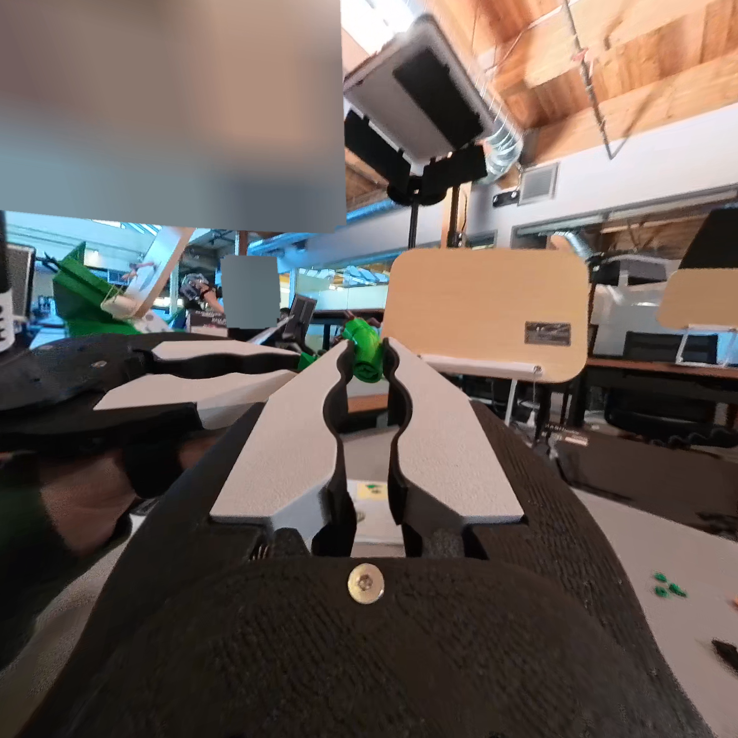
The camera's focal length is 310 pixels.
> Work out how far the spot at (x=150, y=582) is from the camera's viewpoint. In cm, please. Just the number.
5.4
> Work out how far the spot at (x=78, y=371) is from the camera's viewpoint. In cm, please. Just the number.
14.5
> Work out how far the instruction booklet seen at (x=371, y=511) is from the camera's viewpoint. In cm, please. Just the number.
34.4
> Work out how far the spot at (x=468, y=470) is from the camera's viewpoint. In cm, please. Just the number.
7.4
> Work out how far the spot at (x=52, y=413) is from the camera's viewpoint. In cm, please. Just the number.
12.5
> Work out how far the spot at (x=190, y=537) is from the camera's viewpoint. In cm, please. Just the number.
6.1
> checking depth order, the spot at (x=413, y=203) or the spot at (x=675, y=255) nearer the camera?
spot at (x=413, y=203)
